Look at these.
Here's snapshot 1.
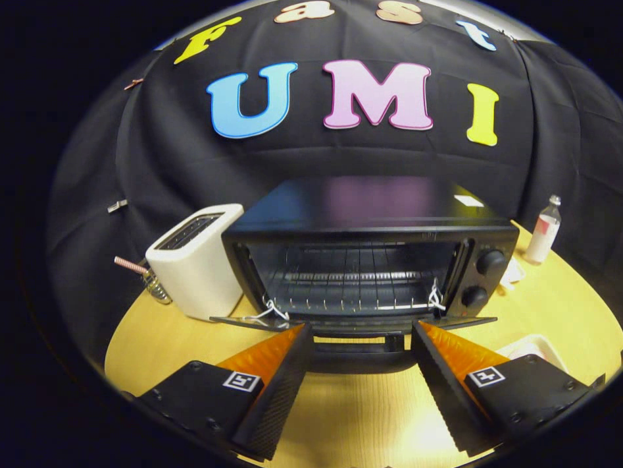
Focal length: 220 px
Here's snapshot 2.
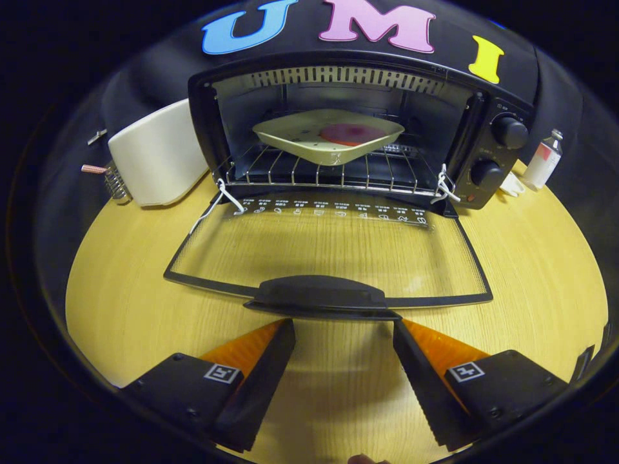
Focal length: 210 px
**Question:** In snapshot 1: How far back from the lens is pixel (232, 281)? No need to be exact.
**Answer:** About 35 cm

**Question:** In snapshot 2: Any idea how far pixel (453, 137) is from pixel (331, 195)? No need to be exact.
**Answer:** About 16 cm

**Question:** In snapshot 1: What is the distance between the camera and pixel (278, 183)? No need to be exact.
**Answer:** About 69 cm

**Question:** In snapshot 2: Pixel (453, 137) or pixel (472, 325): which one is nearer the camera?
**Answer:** Pixel (472, 325)

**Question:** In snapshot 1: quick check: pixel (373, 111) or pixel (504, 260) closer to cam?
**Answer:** Pixel (504, 260)

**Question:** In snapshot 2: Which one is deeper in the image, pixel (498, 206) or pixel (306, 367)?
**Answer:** Pixel (498, 206)

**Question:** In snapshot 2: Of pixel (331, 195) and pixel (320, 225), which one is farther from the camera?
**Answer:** Pixel (331, 195)

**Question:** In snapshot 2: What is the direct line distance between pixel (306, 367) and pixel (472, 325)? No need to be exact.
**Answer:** About 14 cm

